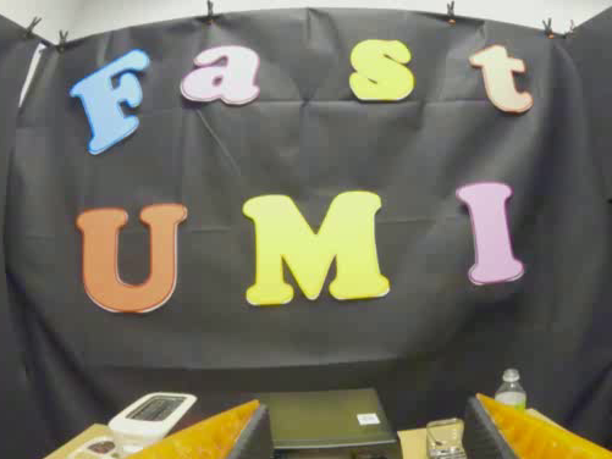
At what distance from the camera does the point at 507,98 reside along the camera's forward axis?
111.7 cm

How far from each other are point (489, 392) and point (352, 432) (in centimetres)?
62.2

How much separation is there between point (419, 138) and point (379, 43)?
432 millimetres

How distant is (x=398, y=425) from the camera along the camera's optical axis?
879 mm

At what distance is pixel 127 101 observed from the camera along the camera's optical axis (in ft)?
3.67

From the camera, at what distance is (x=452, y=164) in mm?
1061

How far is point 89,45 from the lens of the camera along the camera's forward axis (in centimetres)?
119.3

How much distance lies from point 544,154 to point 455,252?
0.48 m

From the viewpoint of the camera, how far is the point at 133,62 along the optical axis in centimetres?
115.8

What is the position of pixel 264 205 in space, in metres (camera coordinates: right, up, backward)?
(-0.109, 0.071, -1.035)

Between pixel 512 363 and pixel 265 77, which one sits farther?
pixel 265 77

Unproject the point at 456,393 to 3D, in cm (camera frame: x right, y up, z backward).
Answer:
(37.8, -48.7, -89.8)

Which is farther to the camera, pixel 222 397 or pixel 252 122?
pixel 252 122

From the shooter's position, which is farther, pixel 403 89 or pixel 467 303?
pixel 403 89

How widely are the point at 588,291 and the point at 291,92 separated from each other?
1103 millimetres

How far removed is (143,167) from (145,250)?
0.27m

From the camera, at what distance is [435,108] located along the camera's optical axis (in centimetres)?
112.1

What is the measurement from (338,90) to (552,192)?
28.75 inches

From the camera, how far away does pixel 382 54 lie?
46.24 inches

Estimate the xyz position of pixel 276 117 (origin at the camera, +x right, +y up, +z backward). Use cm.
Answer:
(-9.1, 36.7, -110.8)

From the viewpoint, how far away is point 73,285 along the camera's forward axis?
3.116 feet
